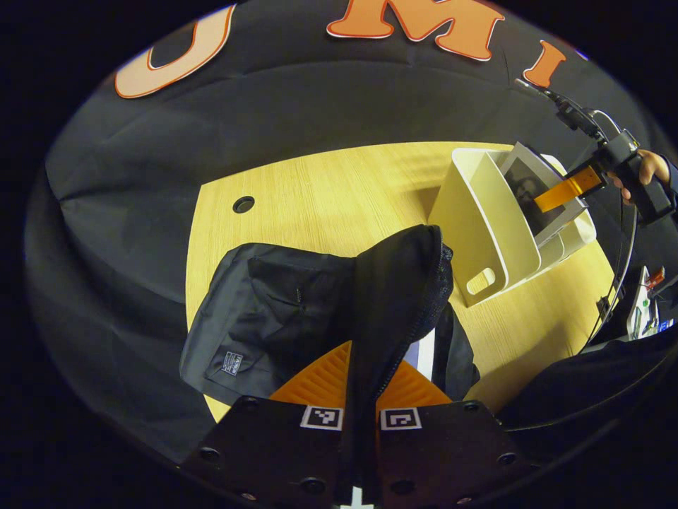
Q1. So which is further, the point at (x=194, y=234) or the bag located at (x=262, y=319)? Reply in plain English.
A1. That would be the point at (x=194, y=234).

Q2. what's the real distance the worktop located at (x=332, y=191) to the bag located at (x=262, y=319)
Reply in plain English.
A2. Somewhere around 341 millimeters.

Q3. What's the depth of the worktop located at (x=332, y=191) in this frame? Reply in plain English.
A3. I'd say 493 millimeters.

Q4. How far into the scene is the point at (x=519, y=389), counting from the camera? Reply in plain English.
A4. Looks like 245 millimeters.

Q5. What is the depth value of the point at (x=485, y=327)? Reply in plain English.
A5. 321 millimeters or so.

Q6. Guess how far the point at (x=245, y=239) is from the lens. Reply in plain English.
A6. It's roughly 439 millimeters from the lens.

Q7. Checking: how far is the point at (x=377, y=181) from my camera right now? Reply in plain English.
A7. Roughly 504 millimeters from the viewpoint.

